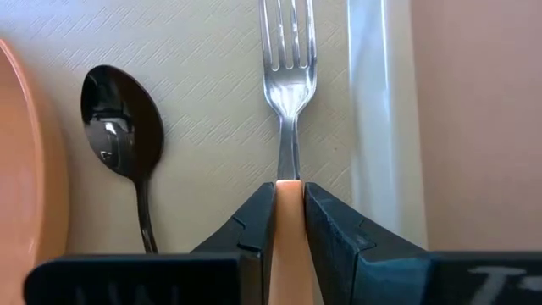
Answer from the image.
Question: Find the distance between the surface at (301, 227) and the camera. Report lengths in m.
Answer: 0.102 m

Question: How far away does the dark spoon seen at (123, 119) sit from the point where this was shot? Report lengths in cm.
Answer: 12.6 cm

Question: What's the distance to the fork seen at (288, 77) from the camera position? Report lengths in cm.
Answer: 12.2 cm

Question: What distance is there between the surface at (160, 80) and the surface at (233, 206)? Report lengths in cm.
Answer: 7.8 cm

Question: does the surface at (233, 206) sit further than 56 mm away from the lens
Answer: yes

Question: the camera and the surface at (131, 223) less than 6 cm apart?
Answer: no

